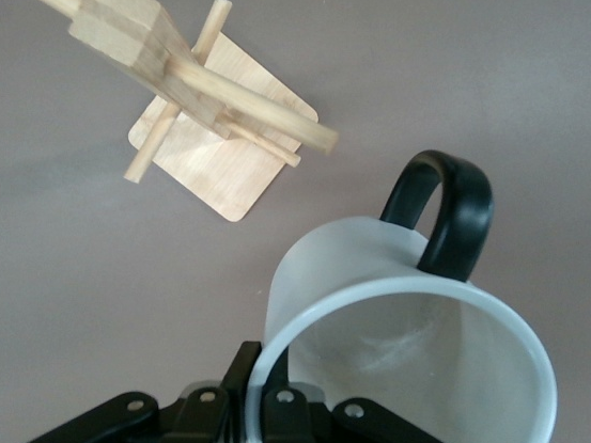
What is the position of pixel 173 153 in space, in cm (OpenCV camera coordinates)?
(-13.9, -7.8, 46.9)

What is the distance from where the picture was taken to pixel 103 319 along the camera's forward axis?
49.6 cm

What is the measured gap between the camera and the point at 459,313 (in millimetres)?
183

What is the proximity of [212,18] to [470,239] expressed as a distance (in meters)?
0.204

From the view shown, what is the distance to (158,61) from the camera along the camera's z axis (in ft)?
0.533

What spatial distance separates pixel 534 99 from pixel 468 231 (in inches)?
18.65

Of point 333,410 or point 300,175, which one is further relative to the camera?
point 300,175

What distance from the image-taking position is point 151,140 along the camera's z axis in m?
0.251

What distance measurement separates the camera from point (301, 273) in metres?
0.151

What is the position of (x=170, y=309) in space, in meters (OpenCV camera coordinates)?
(-0.152, 0.107, 0.499)

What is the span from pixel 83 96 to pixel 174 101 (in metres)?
0.308

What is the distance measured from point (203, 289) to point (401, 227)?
37.5 cm

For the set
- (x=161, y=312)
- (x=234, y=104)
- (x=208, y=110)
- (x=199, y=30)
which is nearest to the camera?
(x=234, y=104)

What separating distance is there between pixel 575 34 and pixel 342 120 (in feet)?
0.959

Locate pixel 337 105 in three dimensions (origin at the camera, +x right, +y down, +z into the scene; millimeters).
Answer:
(48, -136, 484)

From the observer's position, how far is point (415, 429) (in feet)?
0.338

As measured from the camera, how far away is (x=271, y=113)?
0.158 m

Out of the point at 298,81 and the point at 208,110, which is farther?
the point at 298,81

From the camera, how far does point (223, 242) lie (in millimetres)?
494

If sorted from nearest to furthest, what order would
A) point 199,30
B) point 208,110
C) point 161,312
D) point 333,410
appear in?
point 333,410 < point 208,110 < point 199,30 < point 161,312

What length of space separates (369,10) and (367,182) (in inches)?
7.75

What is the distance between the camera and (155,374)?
1.662ft

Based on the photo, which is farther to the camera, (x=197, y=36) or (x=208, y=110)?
(x=197, y=36)
